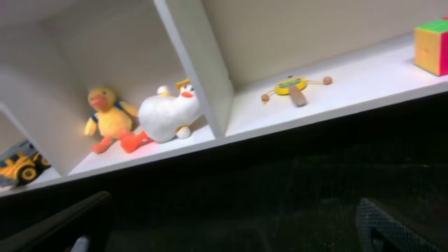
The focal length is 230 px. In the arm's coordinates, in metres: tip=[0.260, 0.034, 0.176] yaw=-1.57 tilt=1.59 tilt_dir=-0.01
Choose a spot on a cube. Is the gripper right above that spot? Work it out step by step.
Cube: pixel (431, 32)
Going straight down, the gripper lands: below the picture
Offset right in the picture ≈ 0.234 m
Offset up in the picture ≈ 0.208 m
Picture right, in the arm's axes = (cos(yaw), sin(yaw)) = (cos(-1.57), sin(-1.57)) = (0.001, -1.000)
Picture up, in the arm's axes = (-sin(yaw), cos(yaw)) = (1.000, 0.001)
Move = offset right · picture right + offset up · picture up = 0.234 · (0.001, -1.000) + 0.208 · (1.000, 0.001) = (0.208, -0.234) m
Target = tip + move = (0.260, 0.034) + (0.208, -0.234) = (0.468, -0.200) m
Length of the move = √(0.208² + (-0.234)²) = 0.313 m
Lined up (within 0.02 m)? 0.313 ≥ 0.02, so no
